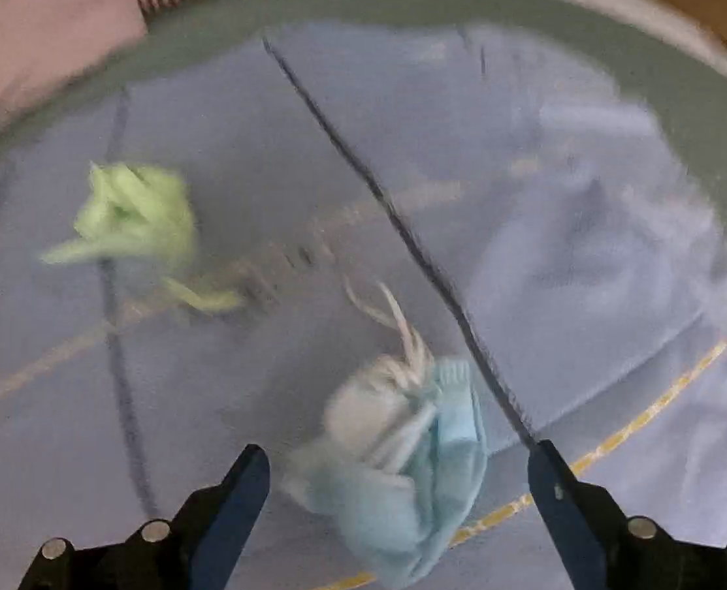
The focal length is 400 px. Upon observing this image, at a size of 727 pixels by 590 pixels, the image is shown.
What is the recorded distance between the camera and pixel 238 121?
284 millimetres

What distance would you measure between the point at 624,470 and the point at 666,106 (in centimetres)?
40.4

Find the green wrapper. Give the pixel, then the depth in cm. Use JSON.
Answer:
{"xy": [136, 223], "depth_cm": 20.1}

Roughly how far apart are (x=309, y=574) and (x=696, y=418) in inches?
7.80

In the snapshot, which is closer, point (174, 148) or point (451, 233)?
point (451, 233)

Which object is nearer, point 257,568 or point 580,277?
point 257,568

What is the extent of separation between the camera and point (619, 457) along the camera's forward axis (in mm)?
141

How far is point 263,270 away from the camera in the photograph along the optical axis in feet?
0.666

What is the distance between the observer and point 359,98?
0.283 m

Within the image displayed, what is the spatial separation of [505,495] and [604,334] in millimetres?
94

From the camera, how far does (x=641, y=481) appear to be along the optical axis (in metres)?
0.134

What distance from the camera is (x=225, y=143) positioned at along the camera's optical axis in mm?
269

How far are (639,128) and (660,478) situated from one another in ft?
0.898

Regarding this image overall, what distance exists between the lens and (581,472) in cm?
14.1

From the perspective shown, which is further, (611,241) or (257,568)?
(611,241)

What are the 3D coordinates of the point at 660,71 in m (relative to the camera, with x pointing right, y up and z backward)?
(0.383, 0.323, -0.370)

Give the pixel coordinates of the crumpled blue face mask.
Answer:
(407, 474)

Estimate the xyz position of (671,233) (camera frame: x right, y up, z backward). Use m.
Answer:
(0.195, 0.047, -0.201)

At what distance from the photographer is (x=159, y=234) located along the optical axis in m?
0.211
